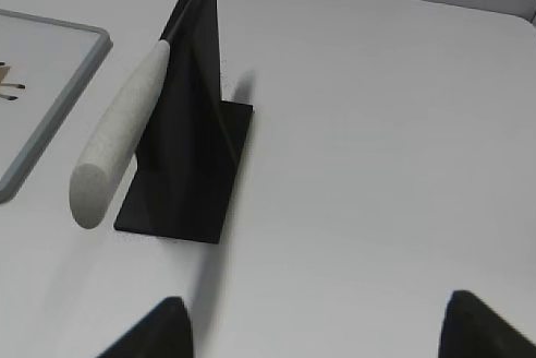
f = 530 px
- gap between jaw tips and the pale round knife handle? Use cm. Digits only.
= 17.2
